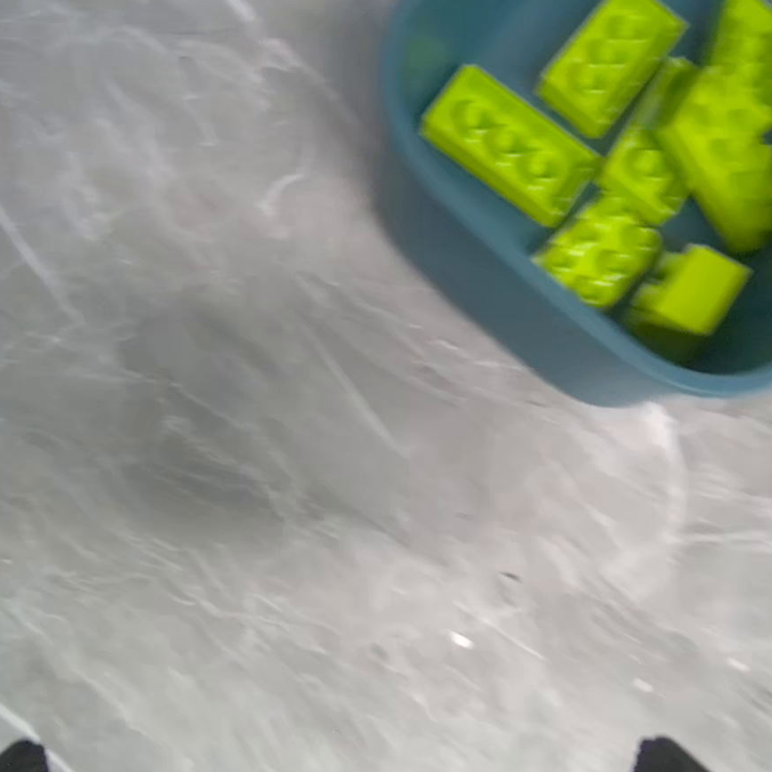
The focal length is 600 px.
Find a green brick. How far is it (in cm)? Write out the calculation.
Pixel: (485, 126)
Edges: (441, 93), (578, 196)
Span in pixels = sqrt((578 - 441)^2 + (196 - 93)^2) = 171 px
True span: about 6.7 cm
Depth = focal length * true span / span in pixels = 600 * 6.7 / 171 = 23.5 cm
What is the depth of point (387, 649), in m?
0.211
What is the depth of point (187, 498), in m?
0.213
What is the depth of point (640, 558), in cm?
22.8
